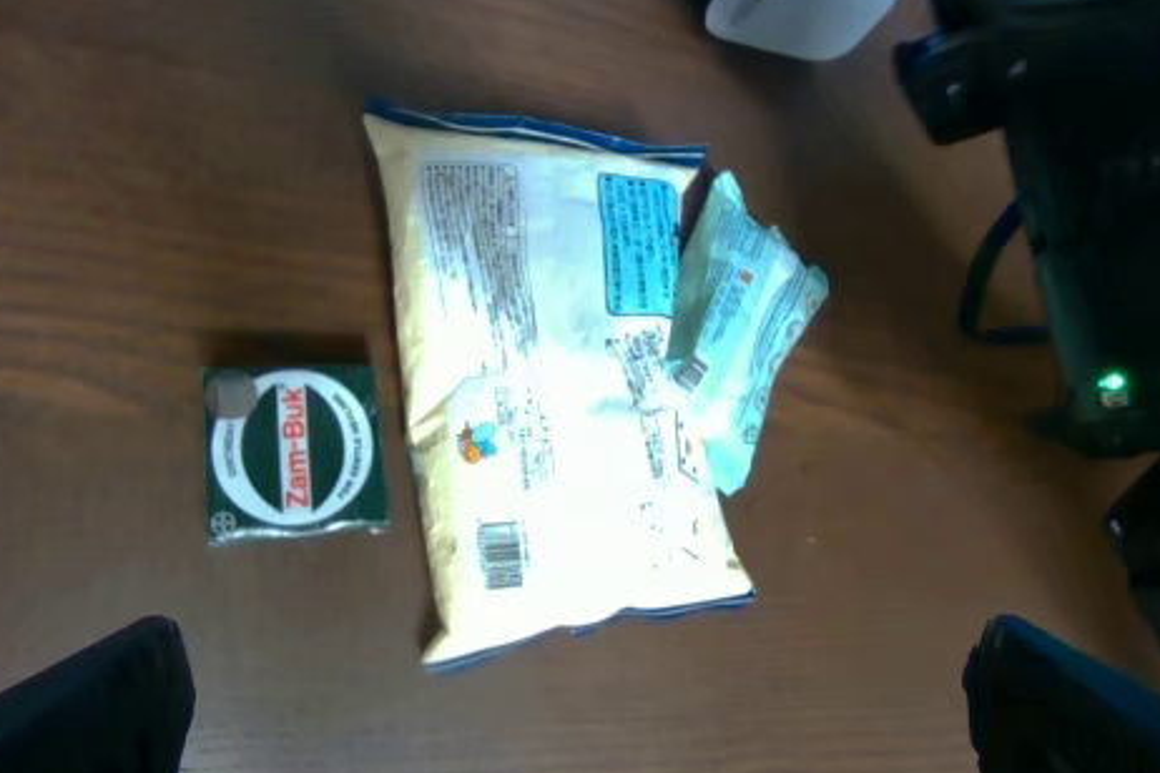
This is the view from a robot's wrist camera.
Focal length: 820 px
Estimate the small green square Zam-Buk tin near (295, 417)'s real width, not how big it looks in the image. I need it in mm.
59 millimeters
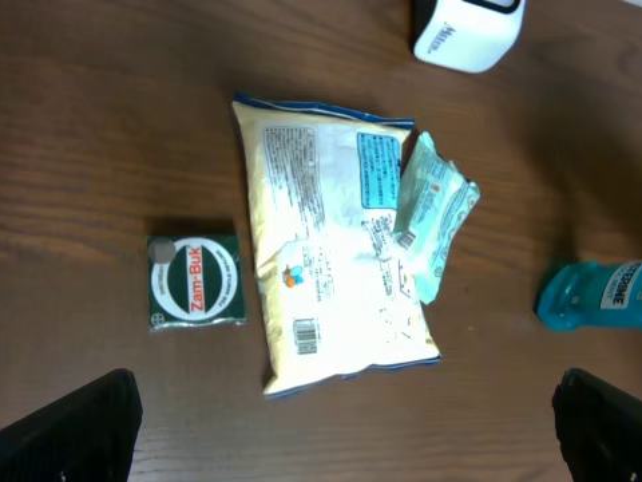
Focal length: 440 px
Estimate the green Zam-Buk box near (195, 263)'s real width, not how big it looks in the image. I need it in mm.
59 millimeters
